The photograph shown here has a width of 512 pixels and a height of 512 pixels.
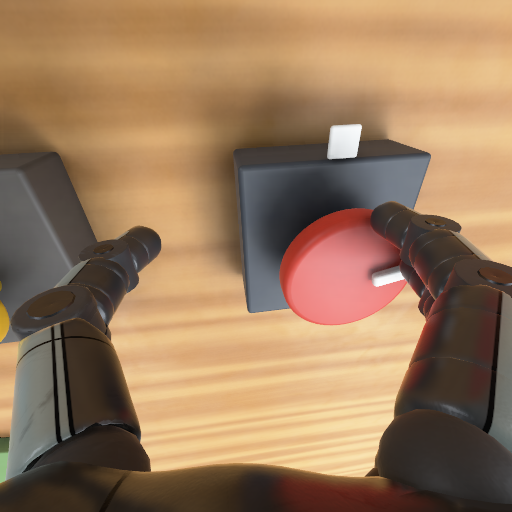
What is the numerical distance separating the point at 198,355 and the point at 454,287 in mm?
266

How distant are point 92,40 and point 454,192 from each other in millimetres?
265

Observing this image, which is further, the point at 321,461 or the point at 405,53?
the point at 321,461

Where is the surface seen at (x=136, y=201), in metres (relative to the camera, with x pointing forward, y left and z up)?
(0.182, 0.084, 0.038)

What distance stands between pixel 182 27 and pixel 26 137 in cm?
11.0

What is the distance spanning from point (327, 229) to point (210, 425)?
37.6cm

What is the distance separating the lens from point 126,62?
140 mm

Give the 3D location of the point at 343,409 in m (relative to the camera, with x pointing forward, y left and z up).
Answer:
(0.406, -0.137, -0.240)

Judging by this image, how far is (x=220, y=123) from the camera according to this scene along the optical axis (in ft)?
0.531

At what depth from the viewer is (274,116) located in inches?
6.44

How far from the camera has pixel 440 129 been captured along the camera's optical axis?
0.598 ft

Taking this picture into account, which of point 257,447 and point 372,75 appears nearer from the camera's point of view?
point 372,75

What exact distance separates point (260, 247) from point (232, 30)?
4.66 inches

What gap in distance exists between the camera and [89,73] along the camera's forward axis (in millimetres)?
140

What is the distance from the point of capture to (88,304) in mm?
78

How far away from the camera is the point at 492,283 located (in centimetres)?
6.4

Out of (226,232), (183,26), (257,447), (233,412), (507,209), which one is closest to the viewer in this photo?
(183,26)

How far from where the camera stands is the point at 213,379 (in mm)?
314

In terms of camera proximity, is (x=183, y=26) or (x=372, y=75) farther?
(x=372, y=75)

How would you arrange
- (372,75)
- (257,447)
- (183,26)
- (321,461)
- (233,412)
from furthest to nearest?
(321,461) → (257,447) → (233,412) → (372,75) → (183,26)

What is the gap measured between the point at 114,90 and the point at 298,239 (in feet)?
0.434

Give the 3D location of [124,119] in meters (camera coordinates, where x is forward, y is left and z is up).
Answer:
(0.154, 0.078, 0.081)

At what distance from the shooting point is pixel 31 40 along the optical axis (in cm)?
13.0
